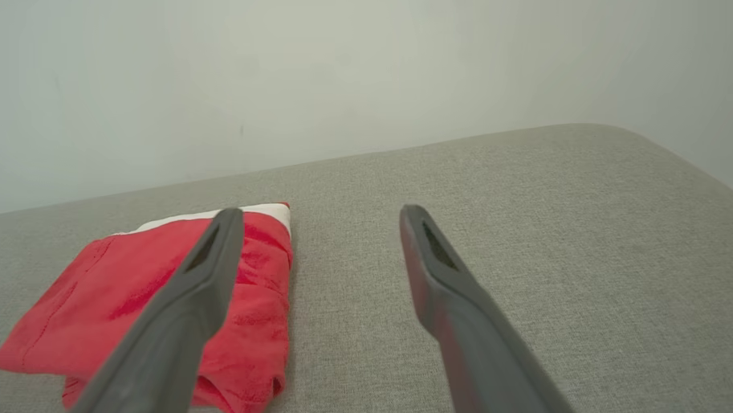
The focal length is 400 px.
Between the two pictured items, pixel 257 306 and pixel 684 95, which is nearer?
pixel 257 306

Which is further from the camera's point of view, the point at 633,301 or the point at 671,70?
the point at 671,70

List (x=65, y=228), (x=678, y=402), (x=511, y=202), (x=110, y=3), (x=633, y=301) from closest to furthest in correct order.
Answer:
1. (x=678, y=402)
2. (x=633, y=301)
3. (x=511, y=202)
4. (x=65, y=228)
5. (x=110, y=3)

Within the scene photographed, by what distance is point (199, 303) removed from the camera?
79 millimetres

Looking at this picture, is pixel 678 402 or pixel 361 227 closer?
pixel 678 402

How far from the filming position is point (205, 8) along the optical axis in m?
0.55

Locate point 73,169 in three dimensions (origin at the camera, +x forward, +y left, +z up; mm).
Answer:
(651, 520, 67)

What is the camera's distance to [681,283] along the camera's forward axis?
0.26 m

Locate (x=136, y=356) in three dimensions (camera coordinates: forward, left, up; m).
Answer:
(0.063, 0.039, -0.025)

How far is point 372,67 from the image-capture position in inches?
23.57

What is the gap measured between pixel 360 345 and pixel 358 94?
0.46 metres

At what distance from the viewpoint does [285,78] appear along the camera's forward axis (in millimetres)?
600

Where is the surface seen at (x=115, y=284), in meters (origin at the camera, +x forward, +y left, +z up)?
(0.241, 0.163, -0.050)

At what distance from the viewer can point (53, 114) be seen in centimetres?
60.5

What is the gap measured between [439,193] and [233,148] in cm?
41.7

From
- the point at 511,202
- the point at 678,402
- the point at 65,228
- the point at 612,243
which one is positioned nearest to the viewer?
the point at 678,402

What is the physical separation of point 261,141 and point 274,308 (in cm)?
46.6

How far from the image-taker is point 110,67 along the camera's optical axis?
0.57m

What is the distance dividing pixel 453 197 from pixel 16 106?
28.21 inches

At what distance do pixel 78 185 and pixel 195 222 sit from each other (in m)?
0.55

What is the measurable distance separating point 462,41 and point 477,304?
1.923 ft

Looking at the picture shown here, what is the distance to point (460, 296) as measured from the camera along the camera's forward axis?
0.261 ft

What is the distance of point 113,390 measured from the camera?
57 mm
